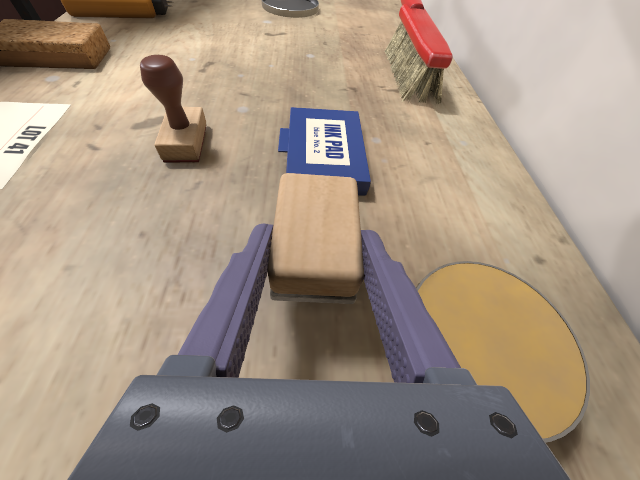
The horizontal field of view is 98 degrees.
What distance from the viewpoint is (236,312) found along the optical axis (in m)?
0.093

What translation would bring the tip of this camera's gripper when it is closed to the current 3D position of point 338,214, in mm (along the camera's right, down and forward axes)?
(13, -14, -9)

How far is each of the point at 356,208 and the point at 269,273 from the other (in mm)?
64

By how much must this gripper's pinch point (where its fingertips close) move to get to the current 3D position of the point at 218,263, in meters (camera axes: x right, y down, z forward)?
(-0.073, 0.018, 0.039)

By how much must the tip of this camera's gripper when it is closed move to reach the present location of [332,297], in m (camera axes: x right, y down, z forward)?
(0.009, 0.033, -0.009)

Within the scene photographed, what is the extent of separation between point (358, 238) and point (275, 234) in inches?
1.77

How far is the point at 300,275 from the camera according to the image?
0.138 m

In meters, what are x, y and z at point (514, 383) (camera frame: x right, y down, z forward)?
(0.103, 0.076, 0.147)

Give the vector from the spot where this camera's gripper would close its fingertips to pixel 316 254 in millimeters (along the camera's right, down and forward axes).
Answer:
(0, 8, -25)

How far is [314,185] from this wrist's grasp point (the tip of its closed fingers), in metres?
0.033

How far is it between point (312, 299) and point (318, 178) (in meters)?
0.074

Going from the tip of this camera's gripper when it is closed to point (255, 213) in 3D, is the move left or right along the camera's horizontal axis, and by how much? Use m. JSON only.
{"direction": "left", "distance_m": 0.052}

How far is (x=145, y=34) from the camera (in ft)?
1.355

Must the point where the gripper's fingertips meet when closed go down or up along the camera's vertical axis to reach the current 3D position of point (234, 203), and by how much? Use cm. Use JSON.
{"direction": "up", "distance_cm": 3.1}

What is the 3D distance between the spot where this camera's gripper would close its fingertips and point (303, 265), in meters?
0.032

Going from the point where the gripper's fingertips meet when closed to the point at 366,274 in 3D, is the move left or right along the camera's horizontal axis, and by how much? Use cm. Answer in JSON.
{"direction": "right", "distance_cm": 2.6}

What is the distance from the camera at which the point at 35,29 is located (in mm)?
333

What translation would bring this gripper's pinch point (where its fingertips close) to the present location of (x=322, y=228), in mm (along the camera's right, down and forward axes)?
(4, -6, -15)

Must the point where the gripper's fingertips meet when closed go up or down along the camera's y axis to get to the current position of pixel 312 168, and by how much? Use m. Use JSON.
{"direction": "up", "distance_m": 0.063}

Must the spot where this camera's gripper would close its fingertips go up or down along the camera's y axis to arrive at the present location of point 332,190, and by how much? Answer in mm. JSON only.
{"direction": "up", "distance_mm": 30}
